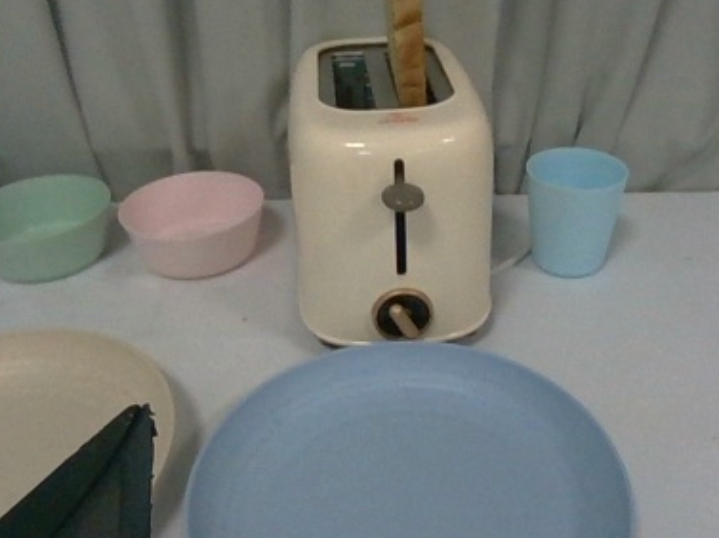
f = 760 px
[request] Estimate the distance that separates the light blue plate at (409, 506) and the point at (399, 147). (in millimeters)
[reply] approx. 197 millimeters
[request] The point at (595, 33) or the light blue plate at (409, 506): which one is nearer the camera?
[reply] the light blue plate at (409, 506)
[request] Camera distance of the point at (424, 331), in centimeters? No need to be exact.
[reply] approx. 49 centimeters
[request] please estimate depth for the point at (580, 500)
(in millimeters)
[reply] approx. 394 millimeters
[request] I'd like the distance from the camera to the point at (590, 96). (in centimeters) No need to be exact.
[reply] approx. 64 centimeters
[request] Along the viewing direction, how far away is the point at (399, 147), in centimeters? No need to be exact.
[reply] approx. 44 centimeters
